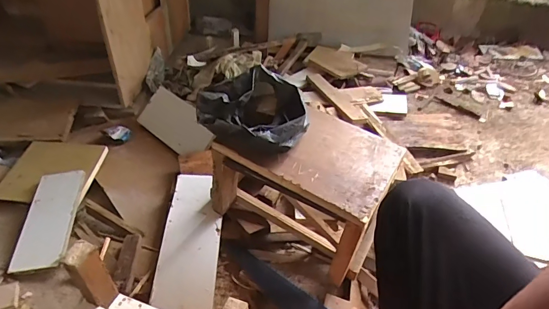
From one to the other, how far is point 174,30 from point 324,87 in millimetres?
662

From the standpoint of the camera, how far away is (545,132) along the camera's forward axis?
1344 millimetres

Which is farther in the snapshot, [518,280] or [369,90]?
[369,90]

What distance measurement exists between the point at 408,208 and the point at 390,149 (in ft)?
1.003

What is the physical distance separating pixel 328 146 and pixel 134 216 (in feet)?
1.657

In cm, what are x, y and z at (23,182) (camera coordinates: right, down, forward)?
(-62.4, 6.9, 98.0)

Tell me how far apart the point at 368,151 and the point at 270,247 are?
311 mm

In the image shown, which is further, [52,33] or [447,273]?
[52,33]

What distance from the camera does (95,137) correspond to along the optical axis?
113.3 centimetres

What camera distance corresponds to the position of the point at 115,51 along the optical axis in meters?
1.178

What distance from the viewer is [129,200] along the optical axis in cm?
97.8

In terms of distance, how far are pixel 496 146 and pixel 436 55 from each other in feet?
1.878

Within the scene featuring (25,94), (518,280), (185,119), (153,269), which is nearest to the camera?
(518,280)

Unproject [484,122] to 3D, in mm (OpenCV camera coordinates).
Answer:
(747, -114, 1396)

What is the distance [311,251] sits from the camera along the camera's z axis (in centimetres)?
86.4

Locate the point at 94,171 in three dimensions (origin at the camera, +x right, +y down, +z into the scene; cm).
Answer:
(-45.9, 4.3, 100.5)

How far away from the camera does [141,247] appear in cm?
85.7

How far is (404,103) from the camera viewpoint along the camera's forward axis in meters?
1.407

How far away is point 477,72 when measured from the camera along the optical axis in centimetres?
165.0

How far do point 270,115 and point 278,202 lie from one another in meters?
0.243

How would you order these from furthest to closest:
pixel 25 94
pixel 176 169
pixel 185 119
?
1. pixel 25 94
2. pixel 185 119
3. pixel 176 169

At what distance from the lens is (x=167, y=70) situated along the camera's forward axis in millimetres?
1491

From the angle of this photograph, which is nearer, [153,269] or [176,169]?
[153,269]
